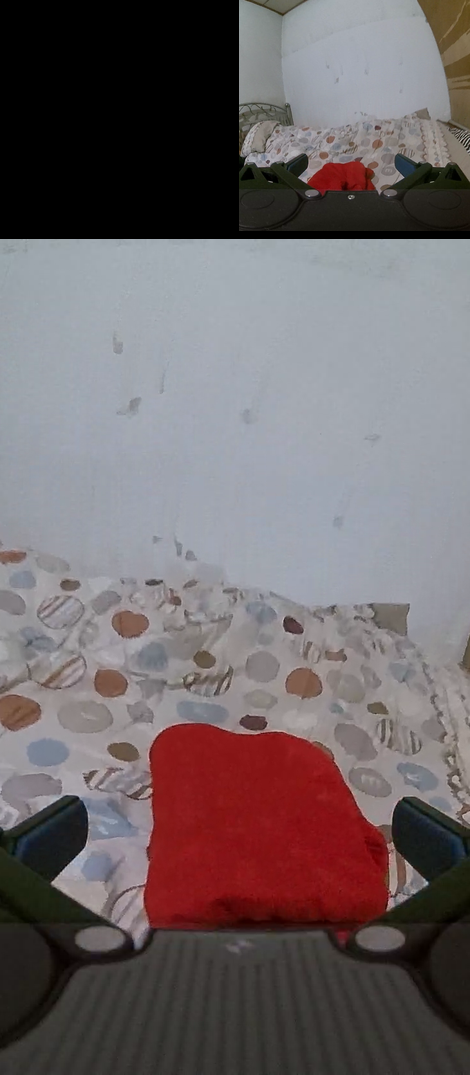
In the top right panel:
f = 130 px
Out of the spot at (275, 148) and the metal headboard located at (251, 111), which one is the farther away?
The metal headboard located at (251, 111) is further.

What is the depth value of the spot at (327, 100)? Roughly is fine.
The depth is 180 cm.

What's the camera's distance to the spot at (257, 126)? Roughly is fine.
100 cm, roughly.

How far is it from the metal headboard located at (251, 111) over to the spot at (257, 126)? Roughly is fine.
It's about 56 cm.

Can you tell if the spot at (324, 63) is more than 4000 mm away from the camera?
No.

